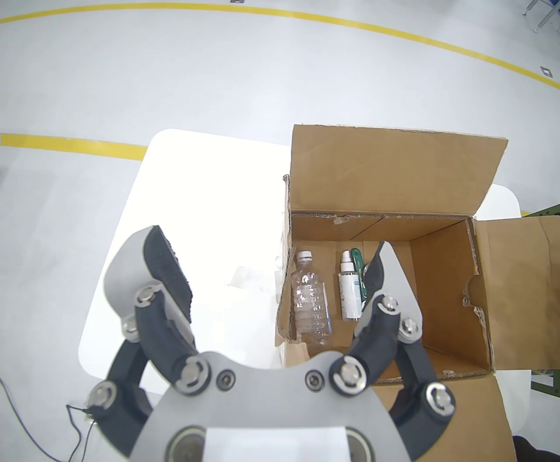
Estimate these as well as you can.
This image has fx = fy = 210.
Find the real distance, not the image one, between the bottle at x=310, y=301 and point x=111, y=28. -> About 2.48 m
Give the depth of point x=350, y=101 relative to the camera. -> About 1.33 m
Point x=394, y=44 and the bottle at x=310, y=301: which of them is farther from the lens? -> Point x=394, y=44
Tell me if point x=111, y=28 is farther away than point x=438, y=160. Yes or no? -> Yes
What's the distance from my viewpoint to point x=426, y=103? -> About 1.34 m
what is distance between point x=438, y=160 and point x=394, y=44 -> About 1.94 m
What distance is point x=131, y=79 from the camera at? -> About 1.34 m
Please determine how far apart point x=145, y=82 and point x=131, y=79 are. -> About 0.11 m
